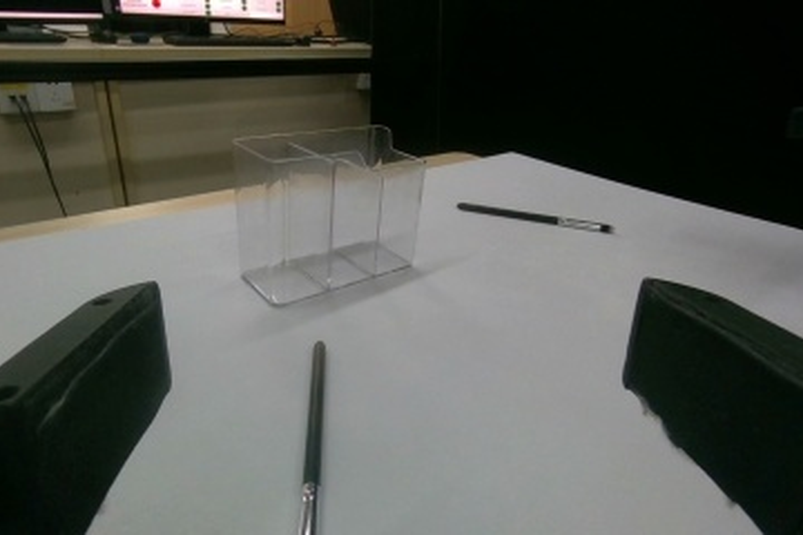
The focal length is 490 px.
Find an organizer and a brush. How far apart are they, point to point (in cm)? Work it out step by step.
Organizer: pixel (331, 210), depth ≈ 30.8 cm
Brush: pixel (315, 424), depth ≈ 23.0 cm
Gap across the image ≈ 11.1 cm
Depth gap = 30.8 − 23.0 = 7.8 cm
Straight-line distance = √(gap across the image² + depth gap²) = √(11.1² + 7.8²) = 13.6 cm
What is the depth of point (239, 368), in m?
0.268
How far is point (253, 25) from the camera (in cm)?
187.9
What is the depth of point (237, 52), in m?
1.192
